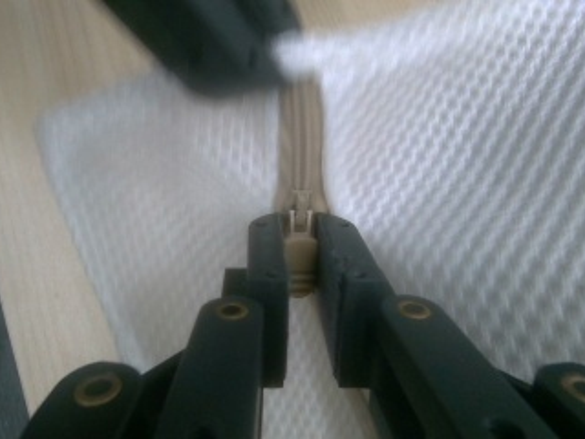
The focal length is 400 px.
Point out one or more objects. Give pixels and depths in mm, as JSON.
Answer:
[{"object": "zipper tape", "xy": [298, 138], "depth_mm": 127}]

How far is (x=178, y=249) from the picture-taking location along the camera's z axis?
5.82 inches

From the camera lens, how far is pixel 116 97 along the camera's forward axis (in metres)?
0.155

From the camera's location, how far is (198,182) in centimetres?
14.9

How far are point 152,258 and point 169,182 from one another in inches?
1.19

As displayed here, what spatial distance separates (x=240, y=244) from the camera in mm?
137

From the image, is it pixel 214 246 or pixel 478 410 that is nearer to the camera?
pixel 478 410

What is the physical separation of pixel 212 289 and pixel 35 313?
0.223ft

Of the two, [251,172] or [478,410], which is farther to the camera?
[251,172]

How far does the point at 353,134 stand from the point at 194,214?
65 mm

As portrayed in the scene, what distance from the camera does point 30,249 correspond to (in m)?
0.145

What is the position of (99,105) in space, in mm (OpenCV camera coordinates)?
(-78, -46, 154)

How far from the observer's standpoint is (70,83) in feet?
0.508

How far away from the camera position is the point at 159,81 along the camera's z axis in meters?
0.157

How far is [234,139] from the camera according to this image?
14.5cm

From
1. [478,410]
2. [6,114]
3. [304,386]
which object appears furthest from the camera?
[6,114]

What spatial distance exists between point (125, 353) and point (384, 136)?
0.123 metres

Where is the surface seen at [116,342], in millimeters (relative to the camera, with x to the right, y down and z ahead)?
(-66, 46, 142)
